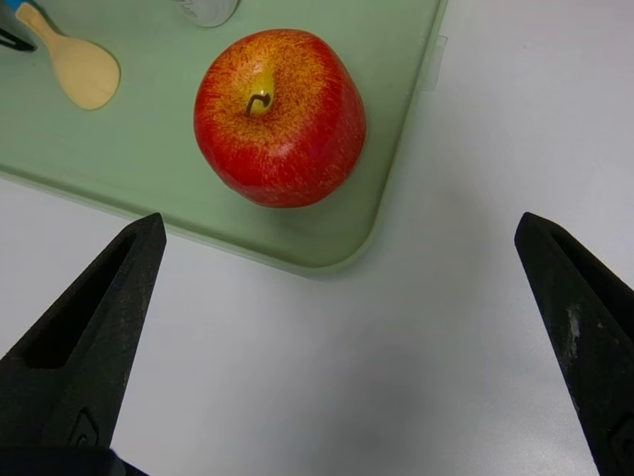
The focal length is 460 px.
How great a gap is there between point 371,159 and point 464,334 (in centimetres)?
10.1

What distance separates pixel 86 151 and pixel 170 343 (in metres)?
0.146

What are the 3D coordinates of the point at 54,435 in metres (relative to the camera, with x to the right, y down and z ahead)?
(-0.038, 0.029, 0.065)

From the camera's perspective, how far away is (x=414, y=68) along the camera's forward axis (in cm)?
24.7

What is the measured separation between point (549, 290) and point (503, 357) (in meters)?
0.130

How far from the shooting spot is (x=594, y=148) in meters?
0.217

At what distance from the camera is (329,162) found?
7.90 inches

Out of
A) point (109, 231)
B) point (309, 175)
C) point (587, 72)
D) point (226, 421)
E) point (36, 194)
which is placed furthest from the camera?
point (36, 194)

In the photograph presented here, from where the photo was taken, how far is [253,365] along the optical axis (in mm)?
253

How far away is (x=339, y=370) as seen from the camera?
238 mm

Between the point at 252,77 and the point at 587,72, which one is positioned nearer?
the point at 252,77

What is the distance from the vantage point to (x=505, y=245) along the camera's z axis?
0.731 ft

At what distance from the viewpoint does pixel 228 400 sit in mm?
255

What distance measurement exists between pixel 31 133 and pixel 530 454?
0.371 meters

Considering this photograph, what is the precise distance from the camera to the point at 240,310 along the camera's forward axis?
0.260 meters

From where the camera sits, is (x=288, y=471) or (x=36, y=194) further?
(x=36, y=194)

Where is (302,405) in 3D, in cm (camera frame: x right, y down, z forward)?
(-0.8, 8.9, 24.2)
